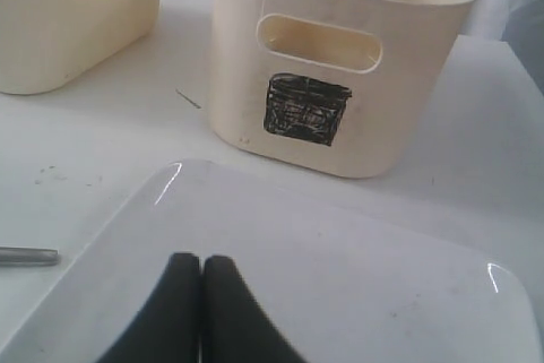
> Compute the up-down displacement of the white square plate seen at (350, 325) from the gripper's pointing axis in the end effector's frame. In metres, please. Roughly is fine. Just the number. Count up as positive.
-0.13
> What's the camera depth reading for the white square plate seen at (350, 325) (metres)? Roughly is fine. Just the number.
0.31
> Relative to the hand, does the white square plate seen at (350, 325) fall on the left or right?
right
